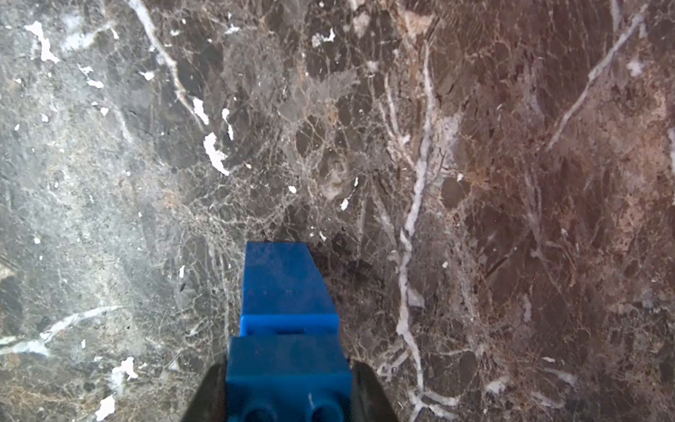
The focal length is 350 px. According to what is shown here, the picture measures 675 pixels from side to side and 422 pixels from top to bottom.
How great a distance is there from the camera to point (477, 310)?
0.726 ft

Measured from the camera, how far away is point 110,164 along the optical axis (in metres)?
0.157

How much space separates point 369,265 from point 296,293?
7.8 centimetres

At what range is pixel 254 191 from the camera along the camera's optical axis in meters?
0.177

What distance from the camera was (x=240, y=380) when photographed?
0.085m

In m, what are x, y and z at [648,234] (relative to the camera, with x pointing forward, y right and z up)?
(0.237, 0.178, -0.011)

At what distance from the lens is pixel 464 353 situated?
0.225 m

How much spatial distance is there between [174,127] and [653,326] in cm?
30.3

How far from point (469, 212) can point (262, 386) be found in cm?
15.6

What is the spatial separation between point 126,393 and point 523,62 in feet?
0.888

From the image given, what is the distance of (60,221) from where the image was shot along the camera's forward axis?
15.6 centimetres

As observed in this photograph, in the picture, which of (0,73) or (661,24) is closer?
(0,73)

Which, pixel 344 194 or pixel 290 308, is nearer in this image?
pixel 290 308

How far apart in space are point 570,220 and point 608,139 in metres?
0.046

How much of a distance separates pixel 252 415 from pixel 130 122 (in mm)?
137

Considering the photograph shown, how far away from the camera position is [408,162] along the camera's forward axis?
19.3cm

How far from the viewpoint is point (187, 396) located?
190 mm

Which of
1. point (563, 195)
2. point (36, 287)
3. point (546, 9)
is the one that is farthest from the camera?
point (563, 195)

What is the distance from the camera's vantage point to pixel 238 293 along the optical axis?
0.186 m

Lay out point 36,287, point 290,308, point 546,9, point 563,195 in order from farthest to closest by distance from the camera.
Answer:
1. point 563,195
2. point 546,9
3. point 36,287
4. point 290,308

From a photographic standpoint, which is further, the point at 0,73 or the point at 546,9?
the point at 546,9

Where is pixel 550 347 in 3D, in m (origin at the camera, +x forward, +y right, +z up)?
(0.237, 0.124, -0.074)

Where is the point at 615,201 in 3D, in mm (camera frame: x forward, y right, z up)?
(227, 156, 7)
